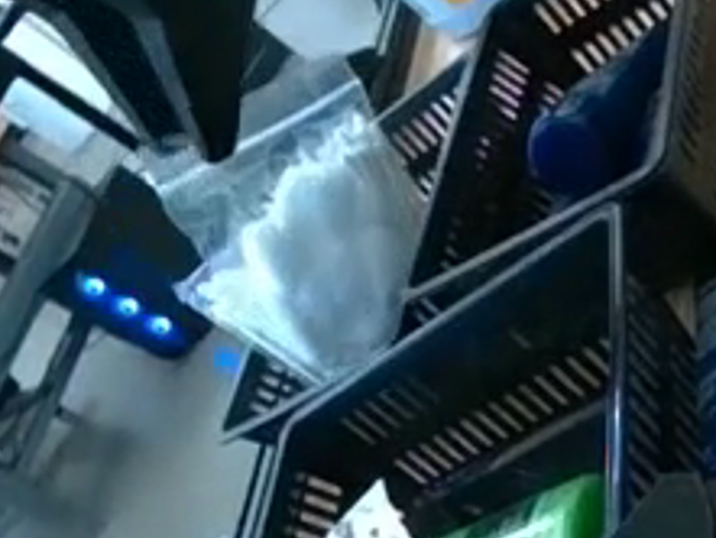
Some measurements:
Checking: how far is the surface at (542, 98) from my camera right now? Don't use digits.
forty-three centimetres
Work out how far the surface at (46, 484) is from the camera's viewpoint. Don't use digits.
four hundred twelve centimetres
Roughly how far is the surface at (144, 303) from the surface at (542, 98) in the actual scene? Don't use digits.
three hundred forty-three centimetres
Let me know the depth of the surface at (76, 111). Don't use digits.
four hundred thirty-eight centimetres
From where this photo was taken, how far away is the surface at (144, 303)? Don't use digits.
three hundred seventy-seven centimetres
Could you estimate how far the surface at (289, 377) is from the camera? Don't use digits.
forty-three centimetres
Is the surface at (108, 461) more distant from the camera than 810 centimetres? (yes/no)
no
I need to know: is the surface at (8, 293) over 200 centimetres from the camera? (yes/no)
yes
